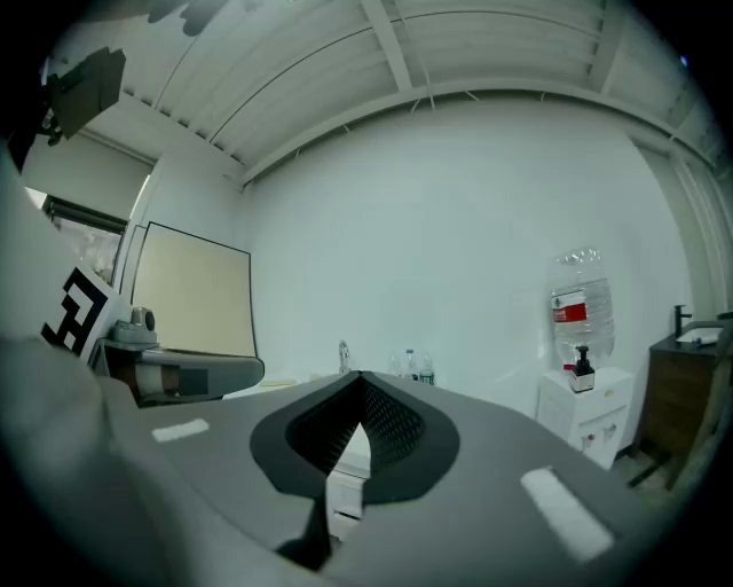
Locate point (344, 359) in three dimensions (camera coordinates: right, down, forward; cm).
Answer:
(-12.0, 37.2, 89.8)

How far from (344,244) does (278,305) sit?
671 millimetres

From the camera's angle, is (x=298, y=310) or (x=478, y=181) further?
(x=298, y=310)

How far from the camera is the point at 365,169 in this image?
41.80 inches

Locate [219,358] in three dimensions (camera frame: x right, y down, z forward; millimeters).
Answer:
(-118, 54, 110)

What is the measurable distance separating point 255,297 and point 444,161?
1.73 meters

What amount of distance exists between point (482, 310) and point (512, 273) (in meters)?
0.23

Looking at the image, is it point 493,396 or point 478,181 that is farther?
point 478,181

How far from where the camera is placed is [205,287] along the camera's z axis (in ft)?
3.56

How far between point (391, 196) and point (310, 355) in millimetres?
1103

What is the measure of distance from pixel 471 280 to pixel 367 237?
0.60 metres

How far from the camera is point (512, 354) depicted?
616 millimetres

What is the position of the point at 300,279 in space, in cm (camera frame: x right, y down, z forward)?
(-45.4, -8.1, 115.1)

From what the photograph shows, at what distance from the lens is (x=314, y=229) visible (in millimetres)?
1162

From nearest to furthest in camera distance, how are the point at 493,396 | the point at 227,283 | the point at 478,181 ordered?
the point at 493,396, the point at 478,181, the point at 227,283

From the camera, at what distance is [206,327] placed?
3.390 feet

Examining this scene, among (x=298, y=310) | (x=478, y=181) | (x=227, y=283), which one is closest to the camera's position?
(x=478, y=181)

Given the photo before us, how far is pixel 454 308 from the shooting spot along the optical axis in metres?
0.75

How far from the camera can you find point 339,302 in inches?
39.39

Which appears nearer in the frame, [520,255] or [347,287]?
[520,255]

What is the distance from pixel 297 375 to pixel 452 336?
39.22 inches

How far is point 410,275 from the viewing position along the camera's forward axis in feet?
2.81

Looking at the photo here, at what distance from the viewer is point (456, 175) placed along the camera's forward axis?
32.11 inches
